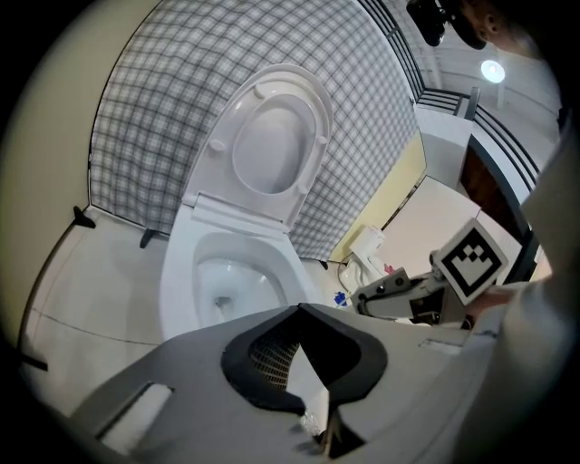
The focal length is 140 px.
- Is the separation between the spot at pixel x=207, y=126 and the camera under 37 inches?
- Yes.
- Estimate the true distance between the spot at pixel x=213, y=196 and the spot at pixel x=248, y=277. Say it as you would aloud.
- Twelve inches.
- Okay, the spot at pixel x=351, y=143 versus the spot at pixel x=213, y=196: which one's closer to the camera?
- The spot at pixel x=213, y=196.
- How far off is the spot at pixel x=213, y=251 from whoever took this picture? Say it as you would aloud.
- Fourteen inches.
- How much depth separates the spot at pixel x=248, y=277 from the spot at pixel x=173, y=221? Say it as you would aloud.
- Five inches.
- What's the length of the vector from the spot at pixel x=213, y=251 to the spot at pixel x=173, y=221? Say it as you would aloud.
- Nineteen inches.
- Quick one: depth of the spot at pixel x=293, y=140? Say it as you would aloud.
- Seventeen inches.
